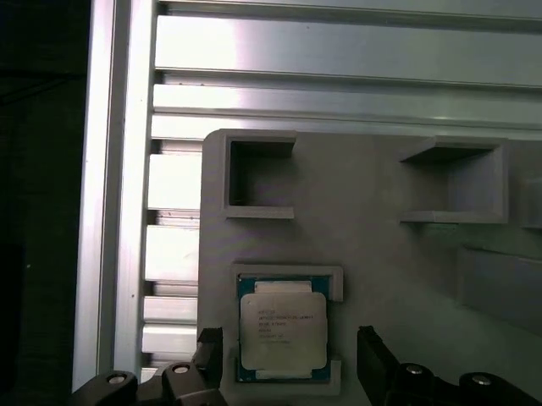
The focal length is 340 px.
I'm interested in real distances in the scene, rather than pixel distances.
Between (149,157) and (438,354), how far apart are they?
7.65 inches

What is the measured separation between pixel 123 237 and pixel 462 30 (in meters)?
0.23

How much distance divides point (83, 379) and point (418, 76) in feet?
0.84

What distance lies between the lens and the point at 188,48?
0.19m

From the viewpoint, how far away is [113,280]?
189mm

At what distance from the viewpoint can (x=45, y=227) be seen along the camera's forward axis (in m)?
1.01

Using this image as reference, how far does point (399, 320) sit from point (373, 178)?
79 mm

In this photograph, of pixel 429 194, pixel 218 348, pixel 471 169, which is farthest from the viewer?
pixel 429 194

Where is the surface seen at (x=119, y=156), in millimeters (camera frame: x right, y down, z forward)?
(-85, -29, 189)

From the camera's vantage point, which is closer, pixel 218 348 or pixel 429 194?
pixel 218 348

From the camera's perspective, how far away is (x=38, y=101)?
3.343ft

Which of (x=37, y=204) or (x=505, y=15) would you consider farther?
(x=37, y=204)

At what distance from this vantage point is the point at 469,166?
0.17 m

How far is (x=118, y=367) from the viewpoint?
0.19 m

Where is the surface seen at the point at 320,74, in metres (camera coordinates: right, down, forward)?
(0.029, -0.075, 0.192)

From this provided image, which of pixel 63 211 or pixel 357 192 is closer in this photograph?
pixel 357 192

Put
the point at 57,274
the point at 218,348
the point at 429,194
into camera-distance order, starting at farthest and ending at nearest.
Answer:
the point at 57,274 → the point at 429,194 → the point at 218,348

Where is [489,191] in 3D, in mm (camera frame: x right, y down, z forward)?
(99, -7, 150)

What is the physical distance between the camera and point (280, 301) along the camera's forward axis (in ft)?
0.55

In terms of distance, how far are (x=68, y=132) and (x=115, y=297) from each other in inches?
40.33

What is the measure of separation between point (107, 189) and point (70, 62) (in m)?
1.07

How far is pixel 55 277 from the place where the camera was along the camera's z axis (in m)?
1.01

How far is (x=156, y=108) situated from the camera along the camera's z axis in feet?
0.62
